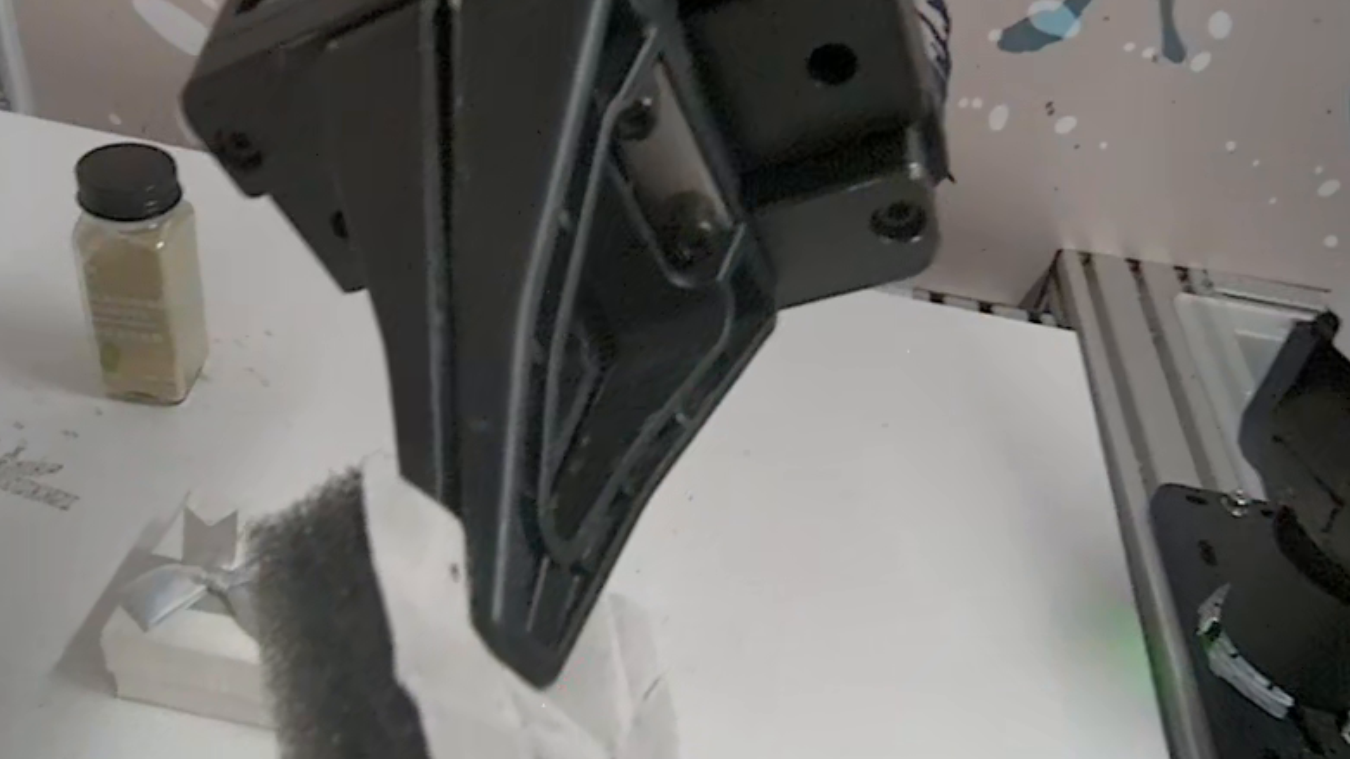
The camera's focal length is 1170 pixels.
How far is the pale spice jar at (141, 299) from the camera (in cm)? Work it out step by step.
Actual span ≈ 11.1 cm
Edges: (125, 144), (152, 402)
Span in the image = sqrt((152 - 125)^2 + (402 - 144)^2) = 259 px
Distance = focal length * actual span / span in the image = 1170 * 11.1 / 259 = 50.1 cm
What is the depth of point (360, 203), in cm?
14.5
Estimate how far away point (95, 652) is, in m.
0.444
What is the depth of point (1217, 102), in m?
0.669
